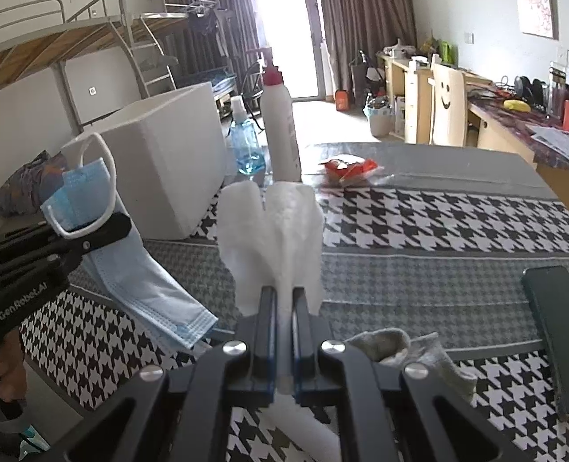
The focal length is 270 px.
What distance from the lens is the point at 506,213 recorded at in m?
0.267

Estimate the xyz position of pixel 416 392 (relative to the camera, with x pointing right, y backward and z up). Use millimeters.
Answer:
(33, -53, -40)

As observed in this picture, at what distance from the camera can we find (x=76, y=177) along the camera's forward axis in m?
0.126

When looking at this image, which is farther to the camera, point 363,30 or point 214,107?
point 363,30

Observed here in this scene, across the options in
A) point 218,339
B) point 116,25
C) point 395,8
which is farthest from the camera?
point 395,8

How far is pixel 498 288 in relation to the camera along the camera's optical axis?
7.63 inches

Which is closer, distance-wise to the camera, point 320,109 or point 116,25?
point 116,25

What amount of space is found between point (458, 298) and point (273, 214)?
7.22 inches

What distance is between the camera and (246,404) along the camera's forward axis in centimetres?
6.5

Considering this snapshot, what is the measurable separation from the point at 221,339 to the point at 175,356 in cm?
4.4

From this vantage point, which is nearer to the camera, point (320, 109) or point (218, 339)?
point (218, 339)

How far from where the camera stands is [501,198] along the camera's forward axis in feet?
0.953

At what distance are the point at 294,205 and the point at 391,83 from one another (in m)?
2.510

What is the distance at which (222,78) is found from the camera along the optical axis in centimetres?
293.7

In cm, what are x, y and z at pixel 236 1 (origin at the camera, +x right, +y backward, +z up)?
(-61.2, -252.5, 293.8)

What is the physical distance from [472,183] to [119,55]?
3.444m

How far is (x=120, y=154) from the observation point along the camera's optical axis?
24.4cm

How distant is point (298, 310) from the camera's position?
0.100 meters

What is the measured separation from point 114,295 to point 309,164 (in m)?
0.340

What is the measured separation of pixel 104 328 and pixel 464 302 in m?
0.346

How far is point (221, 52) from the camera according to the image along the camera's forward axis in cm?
273.6

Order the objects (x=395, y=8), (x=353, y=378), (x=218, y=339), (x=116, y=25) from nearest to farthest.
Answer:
(x=353, y=378), (x=218, y=339), (x=116, y=25), (x=395, y=8)

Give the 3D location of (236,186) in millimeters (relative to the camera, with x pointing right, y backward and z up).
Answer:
(-27, -153, 25)
